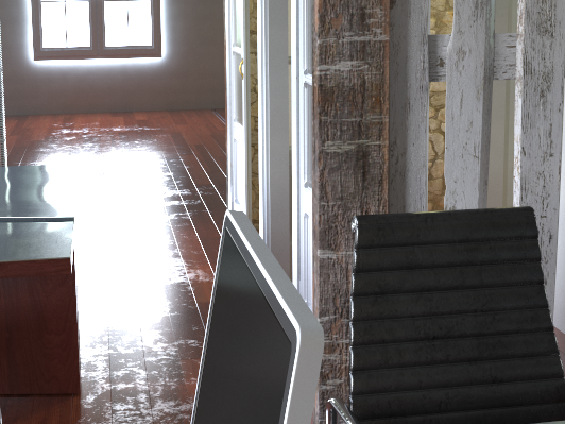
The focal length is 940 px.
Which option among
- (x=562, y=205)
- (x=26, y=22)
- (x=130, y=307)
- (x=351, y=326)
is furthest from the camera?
(x=26, y=22)

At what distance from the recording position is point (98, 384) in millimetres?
3719

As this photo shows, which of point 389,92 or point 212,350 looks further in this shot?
point 389,92

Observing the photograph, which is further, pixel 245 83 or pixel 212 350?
pixel 245 83

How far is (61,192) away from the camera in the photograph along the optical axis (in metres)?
4.02

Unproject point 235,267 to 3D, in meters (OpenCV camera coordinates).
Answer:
(-0.06, 0.07, 1.17)

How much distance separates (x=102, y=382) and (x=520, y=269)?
2.10 metres

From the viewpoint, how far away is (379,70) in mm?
2276

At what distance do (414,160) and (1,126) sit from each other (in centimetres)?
345

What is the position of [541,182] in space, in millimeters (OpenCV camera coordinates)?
(673, -79, 2475)

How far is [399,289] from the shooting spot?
2078mm

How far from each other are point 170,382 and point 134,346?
416 millimetres

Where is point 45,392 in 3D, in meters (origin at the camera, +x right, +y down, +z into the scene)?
(-0.90, 0.68, 3.61)

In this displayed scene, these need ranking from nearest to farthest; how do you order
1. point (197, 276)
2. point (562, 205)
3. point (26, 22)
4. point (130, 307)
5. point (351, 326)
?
point (351, 326) < point (562, 205) < point (130, 307) < point (197, 276) < point (26, 22)

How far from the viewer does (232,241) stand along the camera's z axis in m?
1.22

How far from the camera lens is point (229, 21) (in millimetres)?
5574

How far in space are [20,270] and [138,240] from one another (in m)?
2.74

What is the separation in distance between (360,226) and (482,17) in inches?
26.9

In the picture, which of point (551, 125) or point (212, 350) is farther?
point (551, 125)

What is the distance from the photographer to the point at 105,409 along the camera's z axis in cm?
350

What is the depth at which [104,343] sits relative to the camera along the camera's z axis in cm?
413

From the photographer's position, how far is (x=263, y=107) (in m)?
4.58

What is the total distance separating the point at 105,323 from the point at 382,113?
245 cm
